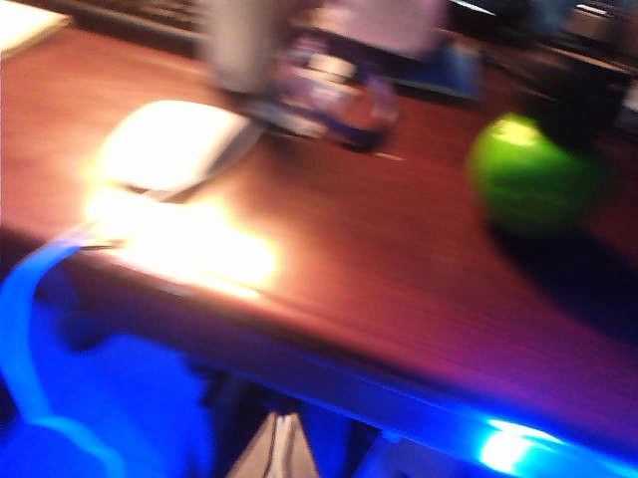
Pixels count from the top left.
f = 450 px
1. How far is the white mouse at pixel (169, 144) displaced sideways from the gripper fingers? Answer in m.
0.100 left
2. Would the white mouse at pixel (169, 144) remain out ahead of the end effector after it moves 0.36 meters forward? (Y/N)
N
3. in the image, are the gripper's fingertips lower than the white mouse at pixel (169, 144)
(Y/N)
Y
